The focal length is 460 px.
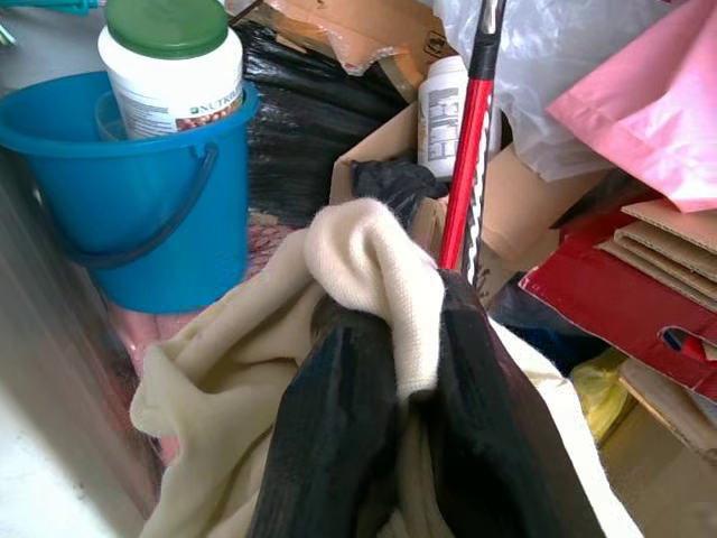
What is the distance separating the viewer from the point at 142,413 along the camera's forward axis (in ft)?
0.329

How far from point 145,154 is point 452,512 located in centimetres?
46.6

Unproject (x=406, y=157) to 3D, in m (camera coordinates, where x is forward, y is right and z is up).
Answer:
(0.789, 0.082, 0.185)

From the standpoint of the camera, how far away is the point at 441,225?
59.6cm

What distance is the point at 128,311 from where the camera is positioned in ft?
1.973

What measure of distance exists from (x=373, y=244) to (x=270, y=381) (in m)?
0.048

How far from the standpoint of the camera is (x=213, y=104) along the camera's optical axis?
0.465 metres

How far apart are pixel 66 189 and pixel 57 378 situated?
19.1cm

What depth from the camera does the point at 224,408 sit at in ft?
0.326

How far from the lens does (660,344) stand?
0.396 meters

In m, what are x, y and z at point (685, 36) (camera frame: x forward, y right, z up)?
(0.462, 0.334, 0.232)

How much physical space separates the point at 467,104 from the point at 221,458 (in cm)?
41.1

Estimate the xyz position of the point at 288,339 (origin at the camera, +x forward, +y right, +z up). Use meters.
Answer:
(0.102, -0.016, -0.017)

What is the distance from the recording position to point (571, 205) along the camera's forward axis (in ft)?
1.923

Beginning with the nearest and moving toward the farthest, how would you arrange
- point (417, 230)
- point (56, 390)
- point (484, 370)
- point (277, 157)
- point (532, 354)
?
point (484, 370) < point (532, 354) < point (56, 390) < point (417, 230) < point (277, 157)

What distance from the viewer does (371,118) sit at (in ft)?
2.485

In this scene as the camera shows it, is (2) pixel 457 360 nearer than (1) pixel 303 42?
Yes

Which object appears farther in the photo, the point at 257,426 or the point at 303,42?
the point at 303,42

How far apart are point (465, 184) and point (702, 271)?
0.224 meters

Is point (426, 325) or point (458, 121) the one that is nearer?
point (426, 325)

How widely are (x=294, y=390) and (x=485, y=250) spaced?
1.873 feet

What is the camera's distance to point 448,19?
0.559 m

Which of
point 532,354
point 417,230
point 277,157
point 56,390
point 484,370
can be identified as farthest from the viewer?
point 277,157
